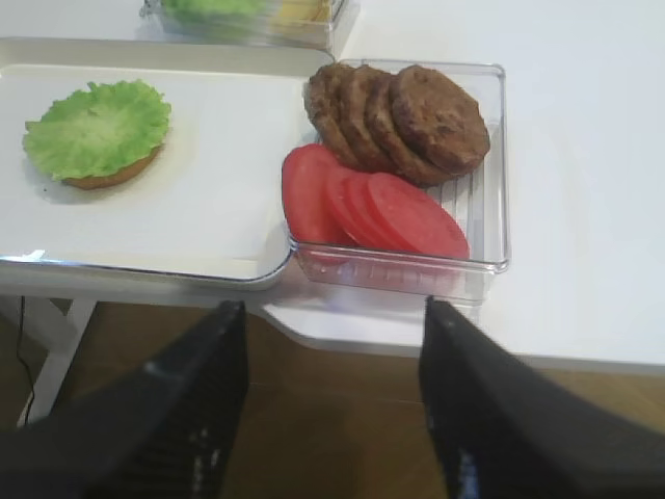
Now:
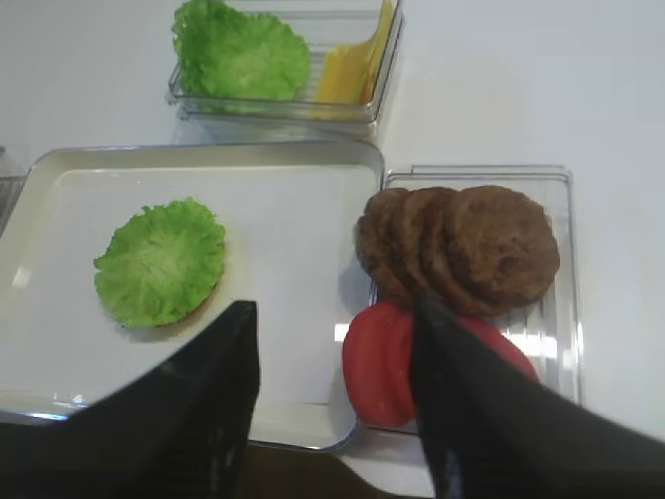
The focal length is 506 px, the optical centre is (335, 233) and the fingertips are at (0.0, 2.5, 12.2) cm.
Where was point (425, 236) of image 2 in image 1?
[371, 97]
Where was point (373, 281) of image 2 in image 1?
[318, 133]
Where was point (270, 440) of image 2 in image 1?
[195, 272]
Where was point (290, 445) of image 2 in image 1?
[216, 277]
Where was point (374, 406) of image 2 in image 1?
[309, 229]
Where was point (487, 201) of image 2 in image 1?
[430, 78]
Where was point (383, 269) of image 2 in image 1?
[330, 119]
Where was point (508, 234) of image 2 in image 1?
[446, 110]
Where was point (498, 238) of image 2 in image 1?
[437, 110]
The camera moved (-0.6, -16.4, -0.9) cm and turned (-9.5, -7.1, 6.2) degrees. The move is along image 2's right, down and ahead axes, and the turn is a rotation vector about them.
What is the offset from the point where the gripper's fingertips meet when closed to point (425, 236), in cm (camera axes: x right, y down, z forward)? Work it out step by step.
Match in image 1: (371, 97)
Lens distortion: small
With the camera's turn undone = (371, 97) rotated by (9.5, 7.1, -6.2) degrees = (418, -8)
Parallax in y = -8 - 236 = -244 px
Pixels from centre = -8 - 233 = -241 px
Depth = (focal length * move down - pixels from centre * move ahead) / parallax = (506 * (-16.4) - (-241) * (-0.9)) / (-244) = (-8298.4 - 216.9) / (-244) = -8515.3 / (-244) = 34.9 cm
Right of the camera = (x - centre x) * depth / focal length = (425 - 335) * 34.9 / 506 = 6.2 cm
Down from the camera = (y - centre y) * depth / focal length = (236 - 233) * 34.9 / 506 = 0.2 cm
From the fingertips = (right, down, depth) - fingertips = (6.2, 0.2, 34.9) - (0.0, 2.5, 12.2) = (6.2, -2.3, 22.7) cm
Would closing now pinch that exact spot? no
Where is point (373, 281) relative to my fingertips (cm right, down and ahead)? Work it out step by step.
Match in image 1: (318, 133)
Lens distortion: small
With the camera's turn undone = (318, 133) rotated by (9.5, 7.1, -6.2) degrees = (366, 41)
Parallax in y = 41 - 281 = -240 px
Pixels from centre = 41 - 233 = -192 px
Depth = (focal length * move down - pixels from centre * move ahead) / parallax = (506 * (-16.4) - (-192) * (-0.9)) / (-240) = (-8298.4 - 172.8) / (-240) = -8471.2 / (-240) = 35.3 cm
Right of the camera = (x - centre x) * depth / focal length = (373 - 335) * 35.3 / 506 = 2.7 cm
Down from the camera = (y - centre y) * depth / focal length = (281 - 233) * 35.3 / 506 = 3.3 cm
From the fingertips = (right, down, depth) - fingertips = (2.7, 3.3, 35.3) - (0.0, 2.5, 12.2) = (2.7, 0.8, 23.1) cm
Would closing now pinch that exact spot? no
